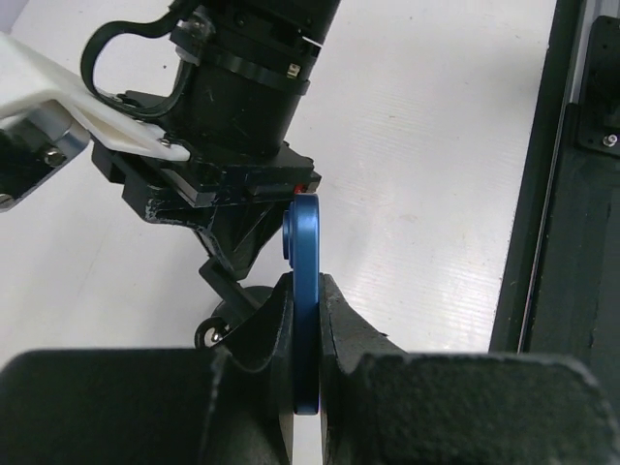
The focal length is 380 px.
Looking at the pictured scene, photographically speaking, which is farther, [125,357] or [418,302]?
[418,302]

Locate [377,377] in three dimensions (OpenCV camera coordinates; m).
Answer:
(0.006, 0.012, 0.033)

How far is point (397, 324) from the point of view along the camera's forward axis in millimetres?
408

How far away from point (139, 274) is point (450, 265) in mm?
351

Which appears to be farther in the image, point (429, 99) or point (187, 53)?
point (429, 99)

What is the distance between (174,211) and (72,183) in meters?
0.375

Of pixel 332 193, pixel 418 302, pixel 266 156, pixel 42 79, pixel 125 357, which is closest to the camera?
pixel 125 357

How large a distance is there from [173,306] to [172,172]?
297mm

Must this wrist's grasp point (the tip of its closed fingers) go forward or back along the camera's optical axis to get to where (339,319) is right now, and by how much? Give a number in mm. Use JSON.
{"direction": "back", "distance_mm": 53}

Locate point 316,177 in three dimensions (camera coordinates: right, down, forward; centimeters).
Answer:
(0.2, -3.3, 20.8)

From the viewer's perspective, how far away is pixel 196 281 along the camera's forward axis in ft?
1.391

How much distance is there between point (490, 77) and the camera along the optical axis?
1.581 ft

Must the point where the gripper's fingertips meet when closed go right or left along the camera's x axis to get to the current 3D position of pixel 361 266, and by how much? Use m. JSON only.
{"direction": "right", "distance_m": 0.056}

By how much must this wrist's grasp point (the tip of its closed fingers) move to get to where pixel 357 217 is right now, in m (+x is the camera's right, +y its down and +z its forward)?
(0.054, -0.041, 0.289)

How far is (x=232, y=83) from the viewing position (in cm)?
16.1

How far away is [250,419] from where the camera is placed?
0.175 feet

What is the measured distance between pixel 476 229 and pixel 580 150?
0.167 m

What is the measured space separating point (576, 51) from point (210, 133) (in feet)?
1.787

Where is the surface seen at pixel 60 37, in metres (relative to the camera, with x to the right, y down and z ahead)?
(-0.351, -0.280, 0.522)

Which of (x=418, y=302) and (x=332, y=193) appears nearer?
(x=418, y=302)

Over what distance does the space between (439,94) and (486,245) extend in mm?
199

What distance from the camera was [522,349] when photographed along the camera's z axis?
400 millimetres

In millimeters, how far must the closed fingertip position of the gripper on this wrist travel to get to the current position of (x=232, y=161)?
60

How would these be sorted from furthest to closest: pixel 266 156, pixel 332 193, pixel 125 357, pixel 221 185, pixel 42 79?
1. pixel 332 193
2. pixel 266 156
3. pixel 221 185
4. pixel 42 79
5. pixel 125 357

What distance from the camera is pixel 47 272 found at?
1.428 ft

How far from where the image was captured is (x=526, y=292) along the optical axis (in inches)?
16.37

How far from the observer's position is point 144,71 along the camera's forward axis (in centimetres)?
50.1
